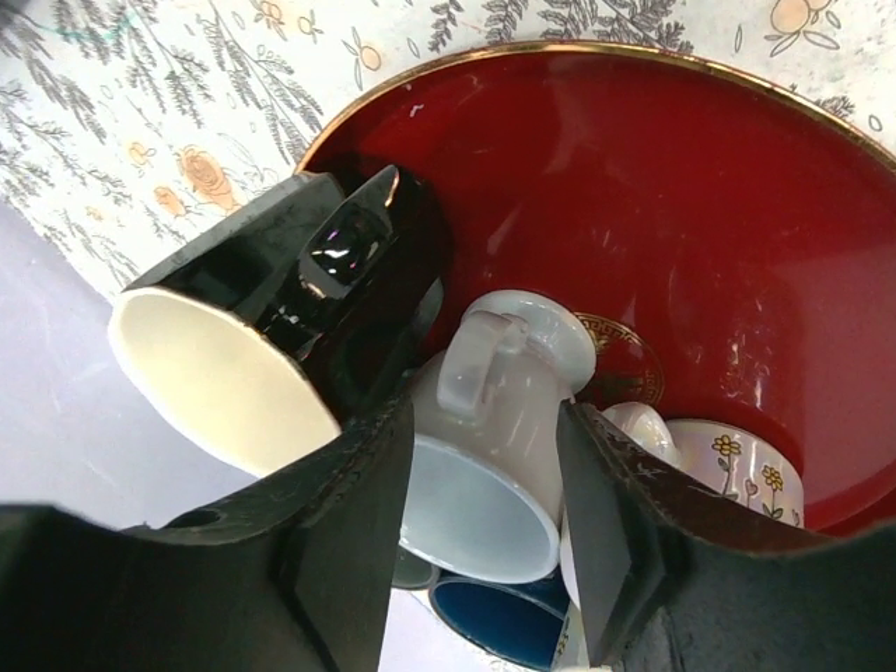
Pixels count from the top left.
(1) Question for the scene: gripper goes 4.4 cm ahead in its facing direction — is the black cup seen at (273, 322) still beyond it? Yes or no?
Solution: no
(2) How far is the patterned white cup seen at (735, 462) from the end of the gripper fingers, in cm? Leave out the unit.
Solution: 14.5
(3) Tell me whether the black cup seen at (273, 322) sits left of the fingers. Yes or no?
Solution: yes
